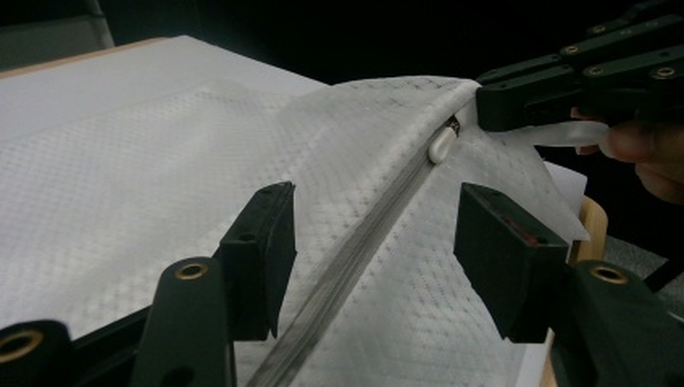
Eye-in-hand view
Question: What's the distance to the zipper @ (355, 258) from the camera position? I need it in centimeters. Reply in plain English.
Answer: The camera is separated from the zipper @ (355, 258) by 13.8 cm.

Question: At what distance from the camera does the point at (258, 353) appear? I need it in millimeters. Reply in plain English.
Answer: The range from the camera to the point at (258, 353) is 97 mm.

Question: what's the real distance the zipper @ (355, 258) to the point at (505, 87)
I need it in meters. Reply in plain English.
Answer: The distance separating the zipper @ (355, 258) and the point at (505, 87) is roughly 0.102 m.

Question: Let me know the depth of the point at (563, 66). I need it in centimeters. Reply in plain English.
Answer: In this image, the depth of the point at (563, 66) is roughly 15.5 cm.

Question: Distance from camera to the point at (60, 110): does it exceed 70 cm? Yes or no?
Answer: no

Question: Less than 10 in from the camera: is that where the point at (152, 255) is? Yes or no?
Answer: yes

